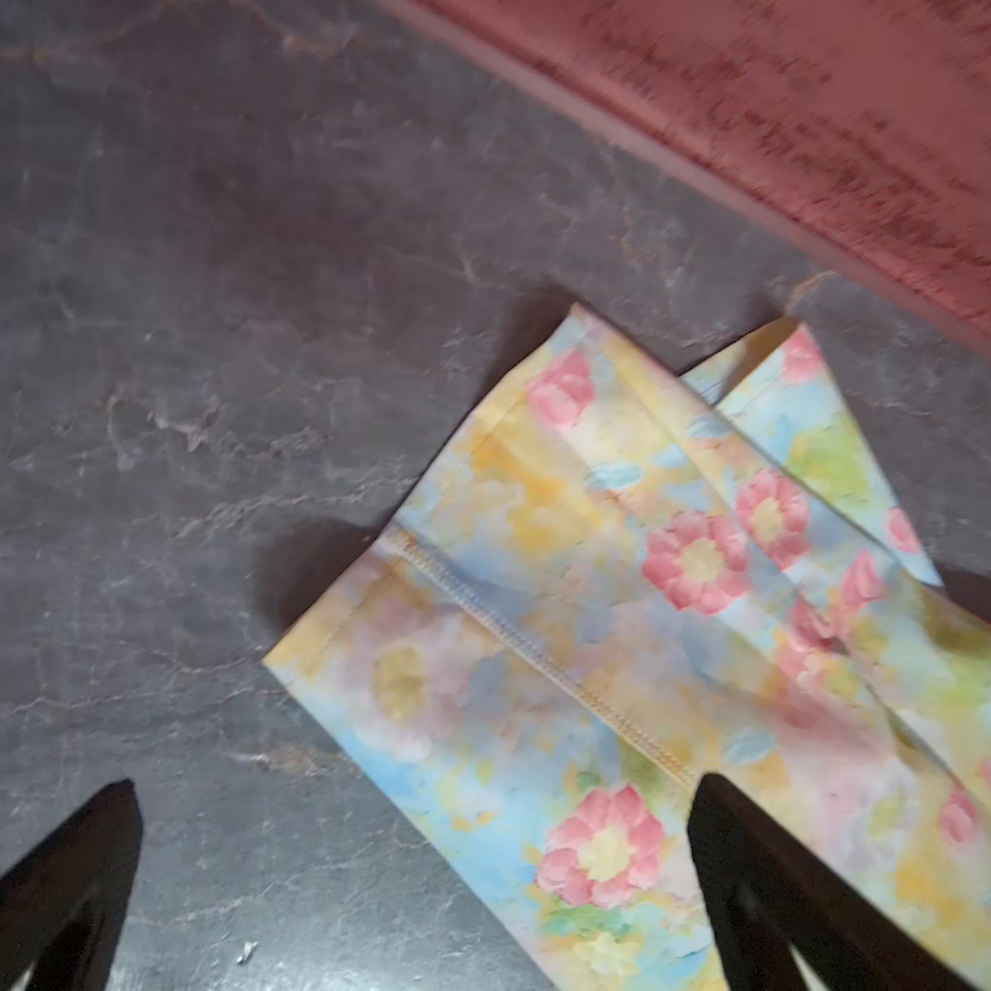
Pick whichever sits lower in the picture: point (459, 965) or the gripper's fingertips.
Point (459, 965).
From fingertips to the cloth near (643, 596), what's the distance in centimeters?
Approx. 19.2 centimetres.
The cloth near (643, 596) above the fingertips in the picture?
Yes.
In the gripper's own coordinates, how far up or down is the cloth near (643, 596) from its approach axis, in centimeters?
Down 6.8 centimetres.
